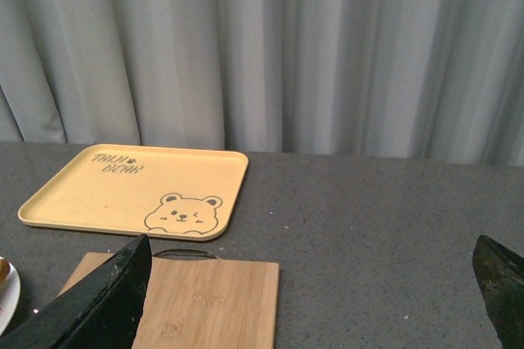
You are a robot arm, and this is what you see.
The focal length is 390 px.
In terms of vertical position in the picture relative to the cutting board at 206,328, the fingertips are further up.
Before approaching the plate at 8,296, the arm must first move 29.1 cm left and 26.3 cm down.
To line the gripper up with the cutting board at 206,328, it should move 7.3 cm left and 26.5 cm down.
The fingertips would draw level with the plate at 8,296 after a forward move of 20.3 cm.
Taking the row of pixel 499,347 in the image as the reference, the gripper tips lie above it.
